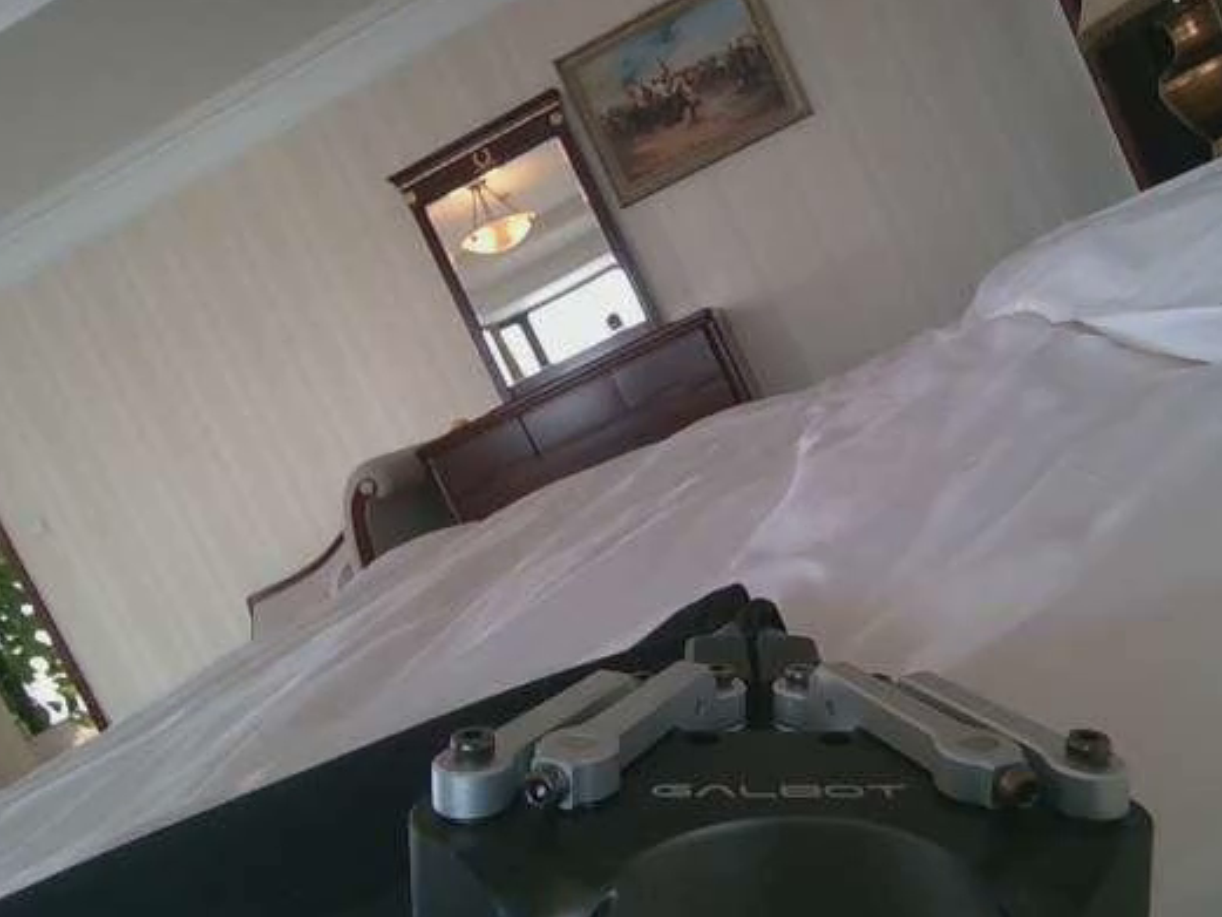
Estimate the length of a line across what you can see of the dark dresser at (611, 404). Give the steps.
Real span ≈ 114.1 cm
Endpoints: (438, 484), (732, 349)
Span in pixels = sqrt((732 - 438)^2 + (484 - 349)^2) = 324 px
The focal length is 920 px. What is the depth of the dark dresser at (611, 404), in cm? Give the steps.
Distance from the camera = focal length * real span / span in pixels = 920 * 114.1 / 324 = 324.0 cm
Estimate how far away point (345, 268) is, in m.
3.651
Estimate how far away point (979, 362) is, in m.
0.698
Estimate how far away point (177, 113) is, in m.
3.477
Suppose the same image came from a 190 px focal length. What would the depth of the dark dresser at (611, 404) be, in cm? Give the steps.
Distance from the camera = focal length * real span / span in pixels = 190 * 114.1 / 324 = 66.9 cm
